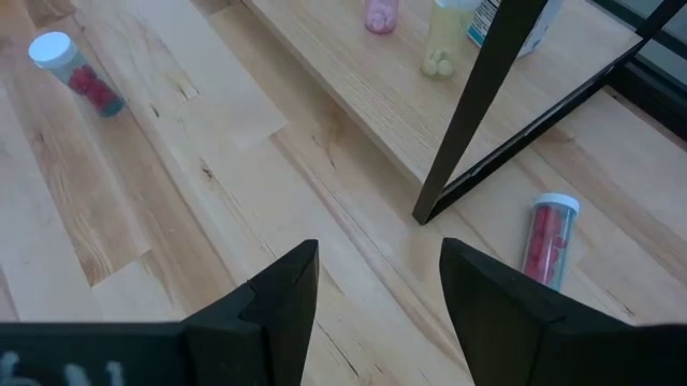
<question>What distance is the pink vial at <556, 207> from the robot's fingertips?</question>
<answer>Roughly 16.5 centimetres.</answer>
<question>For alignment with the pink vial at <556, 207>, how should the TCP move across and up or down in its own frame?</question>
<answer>The alignment correction needed for the pink vial at <556, 207> in the gripper's own frame is 12.2 centimetres to the right and 2.9 centimetres down.</answer>
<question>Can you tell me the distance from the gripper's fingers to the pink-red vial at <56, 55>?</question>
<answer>The pink-red vial at <56, 55> is 26.0 centimetres away.</answer>
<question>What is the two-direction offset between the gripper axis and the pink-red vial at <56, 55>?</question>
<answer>The gripper should go 20.4 centimetres to the left and 6.2 centimetres up.</answer>
